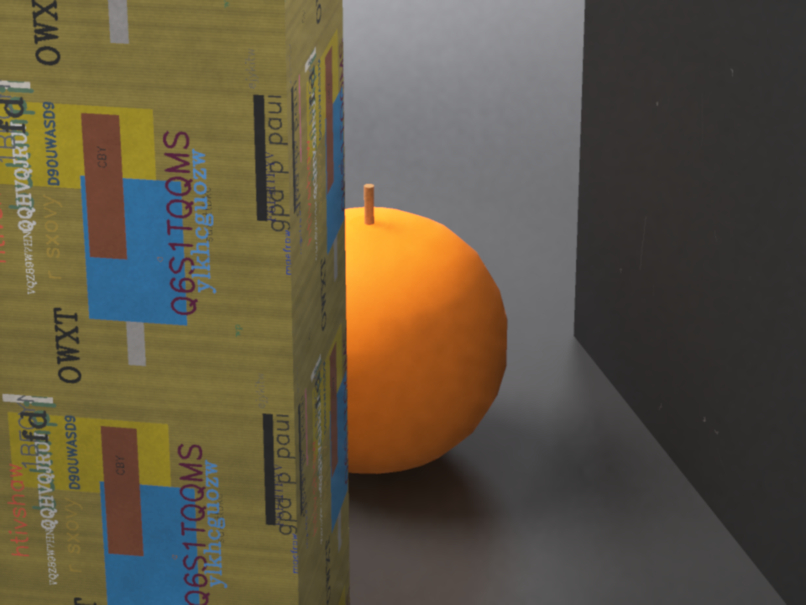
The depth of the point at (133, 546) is 49.1 cm.
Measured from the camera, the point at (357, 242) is 59.1 cm away.
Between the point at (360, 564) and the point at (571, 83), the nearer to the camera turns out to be the point at (360, 564).
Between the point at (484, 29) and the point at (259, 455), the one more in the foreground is the point at (259, 455).
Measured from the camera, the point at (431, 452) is 59.9 cm away.
